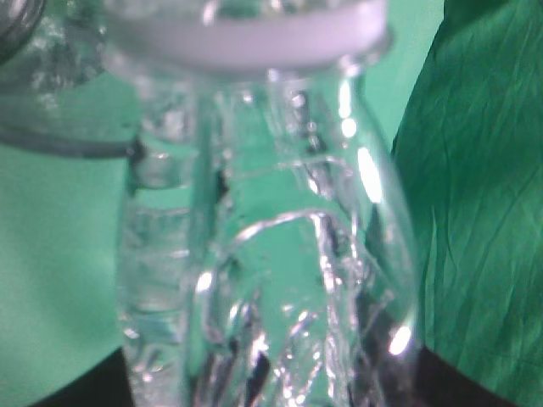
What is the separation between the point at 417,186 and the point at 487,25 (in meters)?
0.209

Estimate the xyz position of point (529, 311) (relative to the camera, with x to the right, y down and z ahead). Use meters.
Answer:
(0.222, 0.106, 0.363)

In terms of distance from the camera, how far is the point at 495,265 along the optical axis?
0.384 metres

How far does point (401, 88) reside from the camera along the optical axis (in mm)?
423

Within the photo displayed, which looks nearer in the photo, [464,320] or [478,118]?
[464,320]

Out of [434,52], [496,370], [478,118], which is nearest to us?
[496,370]

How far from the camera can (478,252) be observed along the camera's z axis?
39.2 cm

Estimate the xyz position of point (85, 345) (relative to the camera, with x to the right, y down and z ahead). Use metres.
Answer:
(-0.070, 0.058, 0.155)

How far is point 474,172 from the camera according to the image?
419mm

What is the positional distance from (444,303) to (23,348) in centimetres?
35.3

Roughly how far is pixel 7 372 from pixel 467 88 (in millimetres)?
472

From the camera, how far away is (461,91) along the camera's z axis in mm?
459

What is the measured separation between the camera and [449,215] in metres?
0.410

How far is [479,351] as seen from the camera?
1.201 feet

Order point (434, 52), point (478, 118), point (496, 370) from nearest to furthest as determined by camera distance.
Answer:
point (496, 370) < point (478, 118) < point (434, 52)

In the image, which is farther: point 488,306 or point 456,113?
point 456,113

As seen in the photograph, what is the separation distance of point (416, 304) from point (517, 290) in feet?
0.286

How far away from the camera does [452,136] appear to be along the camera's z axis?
443 millimetres

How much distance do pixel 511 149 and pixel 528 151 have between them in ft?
0.048

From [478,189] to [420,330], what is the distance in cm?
14.7

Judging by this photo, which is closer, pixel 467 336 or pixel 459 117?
pixel 467 336

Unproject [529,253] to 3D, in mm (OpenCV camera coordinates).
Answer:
(230, 59, 378)

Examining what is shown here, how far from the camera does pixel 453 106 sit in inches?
17.95
